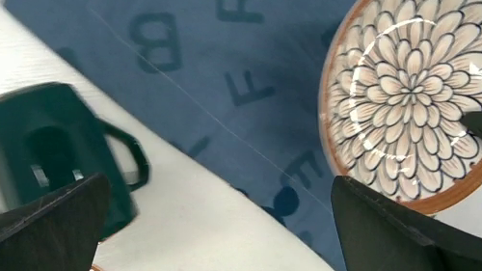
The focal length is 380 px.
Would someone who claims the dark green mug lies right of the image centre be mistaken?
Yes
Is the part of the plate @ (432, 46) lost if only the right half of the frame is kept?
No
